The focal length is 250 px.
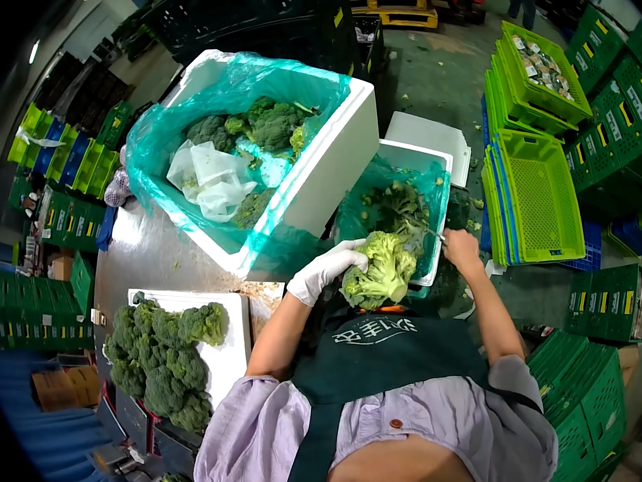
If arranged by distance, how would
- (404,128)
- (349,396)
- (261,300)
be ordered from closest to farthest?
(349,396) → (261,300) → (404,128)

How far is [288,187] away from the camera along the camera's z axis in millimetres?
372

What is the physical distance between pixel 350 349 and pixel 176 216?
39.0 cm

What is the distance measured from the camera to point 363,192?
1067 millimetres

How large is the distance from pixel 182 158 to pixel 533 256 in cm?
118.6

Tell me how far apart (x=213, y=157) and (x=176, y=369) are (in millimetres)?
546

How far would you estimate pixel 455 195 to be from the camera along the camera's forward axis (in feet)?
4.01

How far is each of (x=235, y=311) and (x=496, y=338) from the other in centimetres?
57.2

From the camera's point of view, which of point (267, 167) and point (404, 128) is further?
point (404, 128)

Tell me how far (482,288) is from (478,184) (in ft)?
3.68

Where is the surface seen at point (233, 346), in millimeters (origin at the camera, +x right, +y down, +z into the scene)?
(-230, 269, 570)

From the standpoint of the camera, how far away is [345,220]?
0.92 meters

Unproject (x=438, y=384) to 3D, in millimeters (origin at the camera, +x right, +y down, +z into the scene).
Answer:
(129, 163, 220)

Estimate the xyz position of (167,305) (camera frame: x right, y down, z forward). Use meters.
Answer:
(-0.479, 0.192, 0.636)

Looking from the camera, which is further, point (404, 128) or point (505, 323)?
point (404, 128)

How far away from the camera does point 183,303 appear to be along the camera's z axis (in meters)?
0.62

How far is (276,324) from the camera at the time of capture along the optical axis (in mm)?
375

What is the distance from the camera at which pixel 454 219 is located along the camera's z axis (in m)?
1.24

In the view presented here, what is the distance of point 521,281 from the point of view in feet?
3.36

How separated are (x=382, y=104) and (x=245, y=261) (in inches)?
58.16

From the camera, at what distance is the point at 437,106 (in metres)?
1.35

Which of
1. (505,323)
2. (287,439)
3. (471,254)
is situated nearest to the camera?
(287,439)

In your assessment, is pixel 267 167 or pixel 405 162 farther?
pixel 405 162
